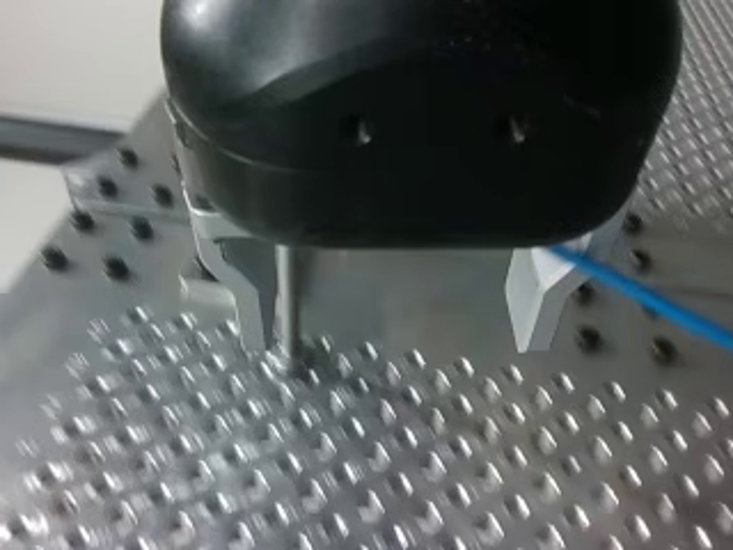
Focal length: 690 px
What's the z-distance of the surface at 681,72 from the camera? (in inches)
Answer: I'd say 20.3 in.
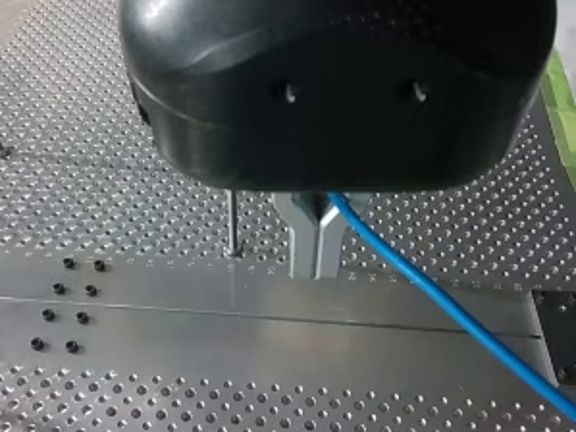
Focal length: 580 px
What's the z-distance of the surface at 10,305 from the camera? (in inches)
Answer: I'd say 20.8 in.
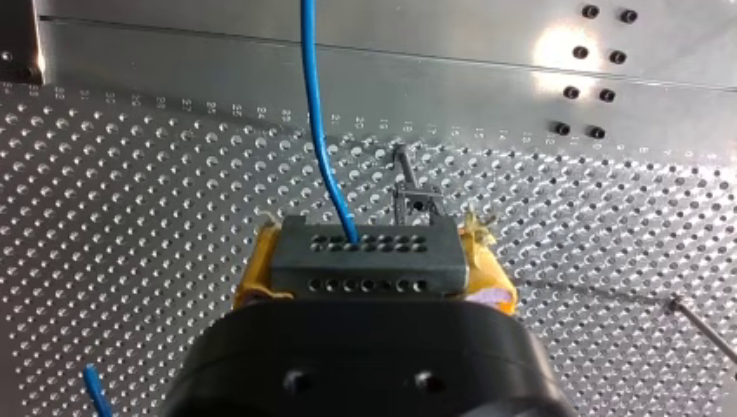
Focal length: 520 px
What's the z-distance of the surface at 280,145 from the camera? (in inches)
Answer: I'd say 17.0 in.
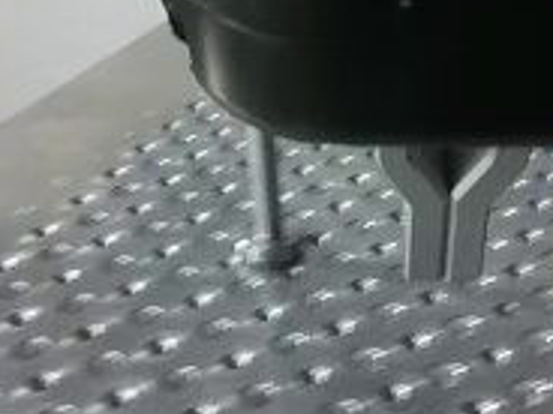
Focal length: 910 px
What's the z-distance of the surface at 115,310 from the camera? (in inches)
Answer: I'd say 9.7 in.
